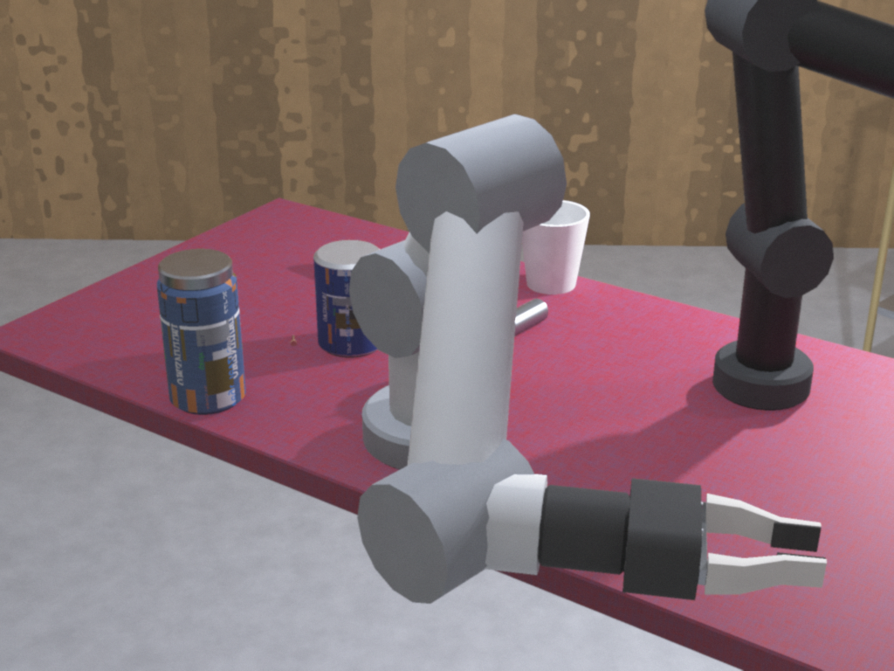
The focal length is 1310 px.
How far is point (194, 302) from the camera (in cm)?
124.4
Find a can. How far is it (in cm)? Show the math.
Pixel: (336, 300)
Edge pixels: (346, 240), (346, 356)
Size in the image = 356 - 240 = 116 px
True size ≈ 12.5 cm
Depth = focal length · true size / size in the image = 1310 · 12.5 / 116 = 141.2 cm
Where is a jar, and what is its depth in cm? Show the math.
Pixel: (201, 331)
Edge pixels: (192, 249), (211, 414)
Size in the image = √((211 - 192)² + (414 - 249)²) = 166 px
True size ≈ 16.4 cm
Depth = focal length · true size / size in the image = 1310 · 16.4 / 166 = 129.4 cm
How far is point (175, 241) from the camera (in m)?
3.889
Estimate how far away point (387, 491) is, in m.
0.962
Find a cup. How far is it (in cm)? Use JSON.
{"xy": [555, 250], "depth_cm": 152.3}
